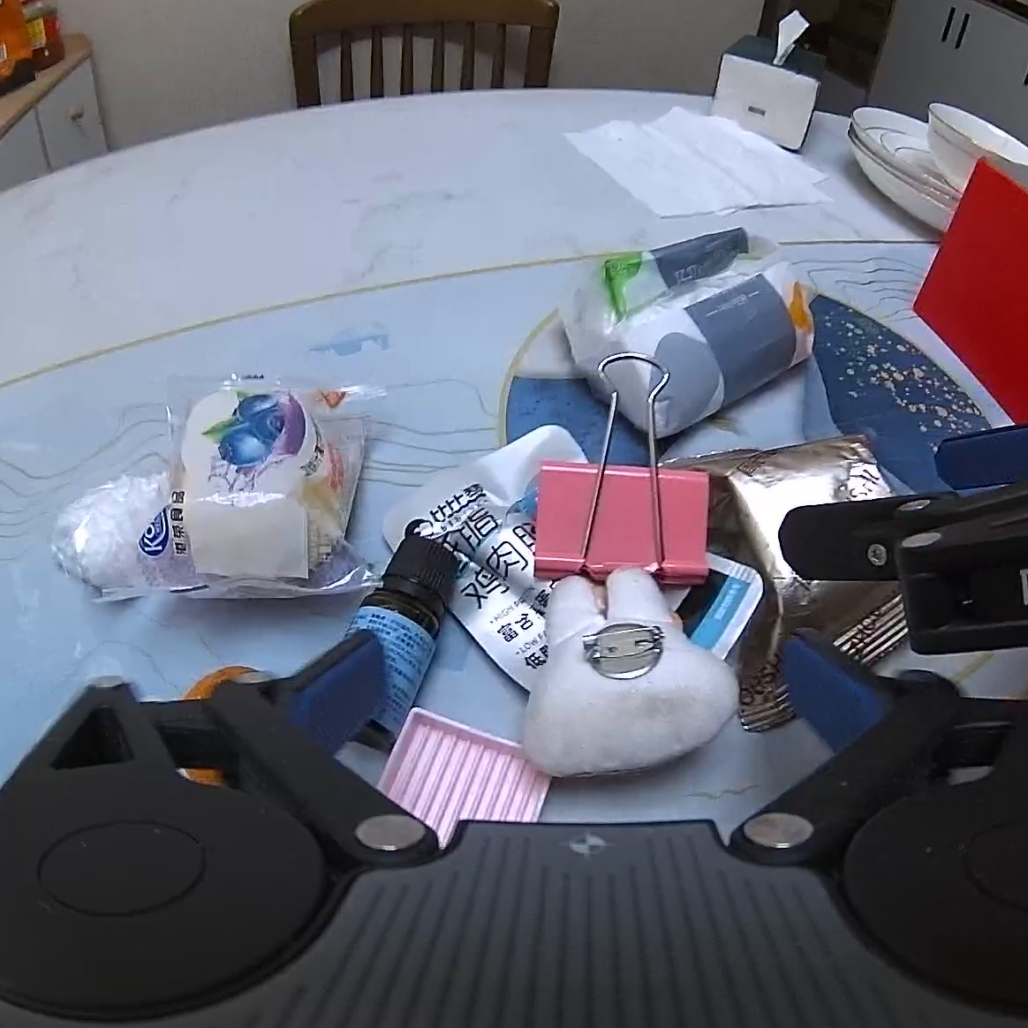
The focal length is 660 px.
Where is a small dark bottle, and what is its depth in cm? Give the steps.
Position in the image: (404, 614)
Edge pixels: (349, 624), (433, 655)
Size in the image = √((433 - 349)² + (655 - 624)²) = 90 px
Real size ≈ 2.5 cm
Depth = focal length · real size / size in the image = 660 · 2.5 / 90 = 18.3 cm
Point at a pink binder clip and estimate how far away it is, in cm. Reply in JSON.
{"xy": [594, 525], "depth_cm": 19.0}
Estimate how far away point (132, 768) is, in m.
0.061
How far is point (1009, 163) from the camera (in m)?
0.290
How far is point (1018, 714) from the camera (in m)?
0.076
